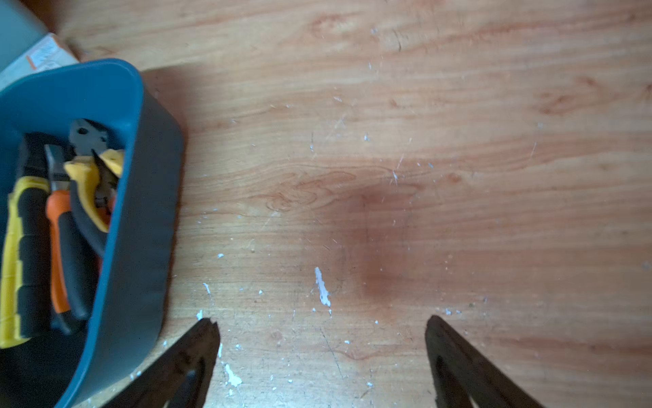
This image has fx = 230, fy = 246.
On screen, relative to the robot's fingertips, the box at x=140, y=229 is higher.
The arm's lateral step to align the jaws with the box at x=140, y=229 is 13.4 cm left.
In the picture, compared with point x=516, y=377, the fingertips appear higher.
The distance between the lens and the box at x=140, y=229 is 16.9 cm.
